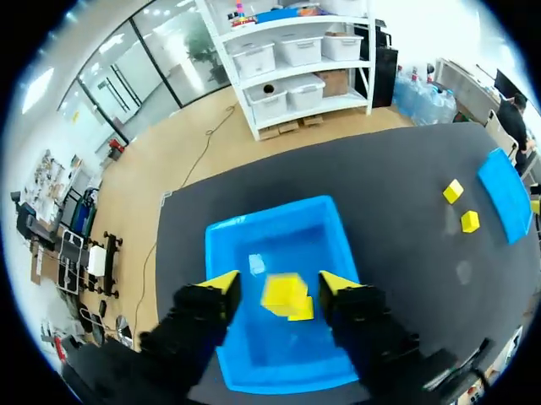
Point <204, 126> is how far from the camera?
176.5 centimeters
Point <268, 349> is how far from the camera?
19.4 centimeters
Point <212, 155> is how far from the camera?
148.5 centimeters
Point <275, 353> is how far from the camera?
18.9 centimeters
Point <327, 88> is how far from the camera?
125.8 centimeters
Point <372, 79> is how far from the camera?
106.9 centimeters
